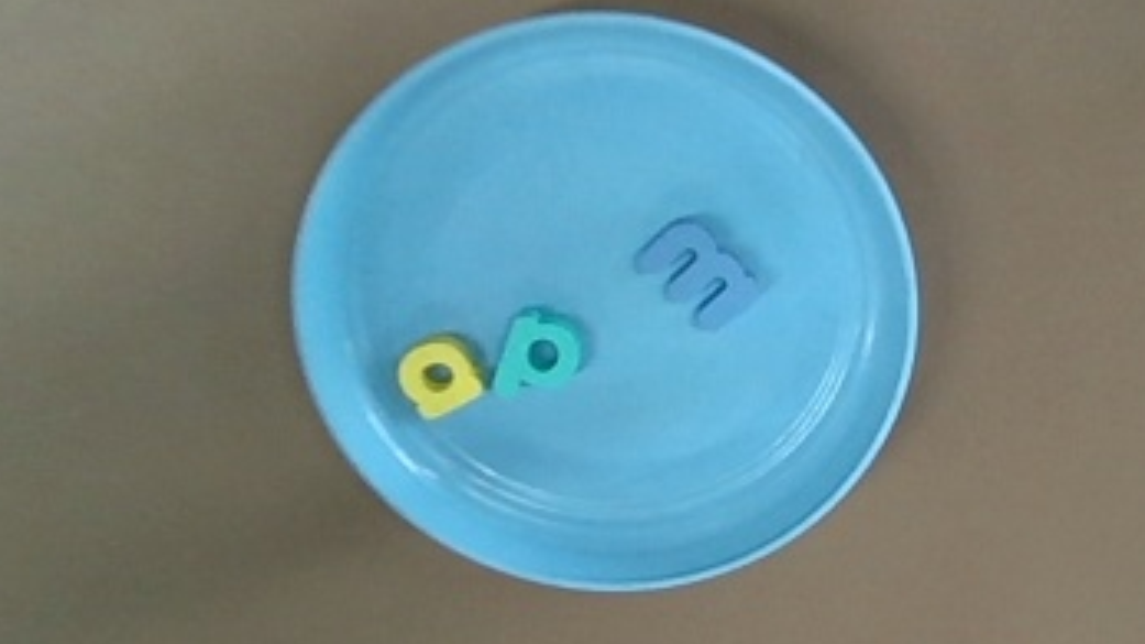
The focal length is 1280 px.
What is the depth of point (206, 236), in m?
0.42
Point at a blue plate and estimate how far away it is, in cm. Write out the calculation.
Location: (523, 166)
Endpoints: (295, 302), (915, 302)
Apparent size = 915 - 295 = 620 px
Actual size: about 19.5 cm
Depth = focal length * actual size / apparent size = 1280 * 19.5 / 620 = 40.3 cm
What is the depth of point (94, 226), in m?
0.42
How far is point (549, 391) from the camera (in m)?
0.44
